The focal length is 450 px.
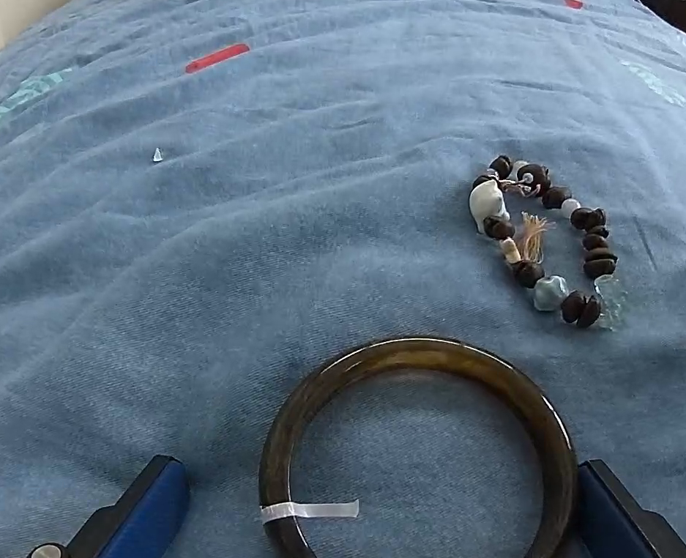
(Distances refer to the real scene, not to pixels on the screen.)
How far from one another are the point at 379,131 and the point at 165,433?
5.79 inches

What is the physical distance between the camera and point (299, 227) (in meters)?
0.145

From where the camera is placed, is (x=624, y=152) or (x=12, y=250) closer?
(x=12, y=250)

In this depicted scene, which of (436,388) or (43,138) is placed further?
(43,138)

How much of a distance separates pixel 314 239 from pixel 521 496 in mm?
95

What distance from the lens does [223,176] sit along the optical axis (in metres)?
0.169

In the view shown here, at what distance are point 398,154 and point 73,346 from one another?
5.37 inches

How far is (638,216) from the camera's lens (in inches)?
6.05

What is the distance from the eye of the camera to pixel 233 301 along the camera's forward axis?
126mm

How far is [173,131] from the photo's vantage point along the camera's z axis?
0.198m

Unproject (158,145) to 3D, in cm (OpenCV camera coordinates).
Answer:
(-8.5, -6.3, 18.9)

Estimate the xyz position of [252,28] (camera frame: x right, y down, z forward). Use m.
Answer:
(-0.073, -0.198, 0.312)

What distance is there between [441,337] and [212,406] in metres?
0.061

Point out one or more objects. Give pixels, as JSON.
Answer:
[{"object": "beaded bracelet", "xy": [548, 241]}, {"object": "dark brown bangle", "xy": [417, 487]}]

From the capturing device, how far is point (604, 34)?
0.394 metres

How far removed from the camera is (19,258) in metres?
0.143

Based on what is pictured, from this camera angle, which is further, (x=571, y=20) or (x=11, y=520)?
(x=571, y=20)

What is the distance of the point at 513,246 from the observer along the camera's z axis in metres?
0.135
